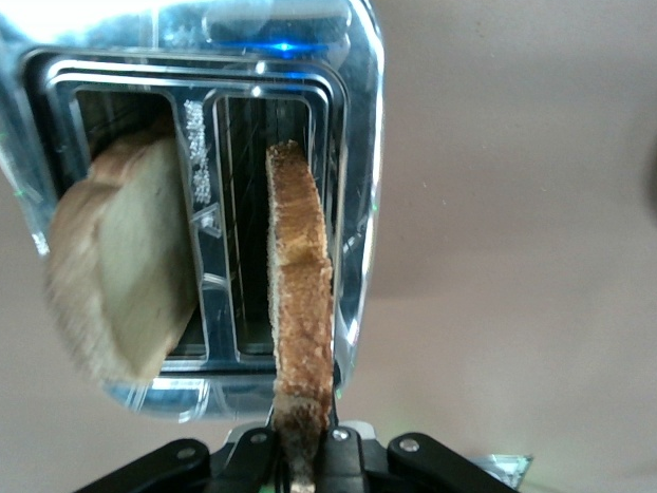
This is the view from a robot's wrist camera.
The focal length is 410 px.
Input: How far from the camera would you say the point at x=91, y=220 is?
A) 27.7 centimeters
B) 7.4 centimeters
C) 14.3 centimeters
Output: C
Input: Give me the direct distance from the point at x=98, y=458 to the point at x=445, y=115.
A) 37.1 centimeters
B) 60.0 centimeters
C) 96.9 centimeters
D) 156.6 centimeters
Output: B
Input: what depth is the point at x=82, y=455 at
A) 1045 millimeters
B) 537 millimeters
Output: B
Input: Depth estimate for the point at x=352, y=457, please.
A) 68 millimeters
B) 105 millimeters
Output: B
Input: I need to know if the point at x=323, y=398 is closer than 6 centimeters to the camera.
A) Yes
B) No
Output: B
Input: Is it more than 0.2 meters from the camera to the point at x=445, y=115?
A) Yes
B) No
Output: A
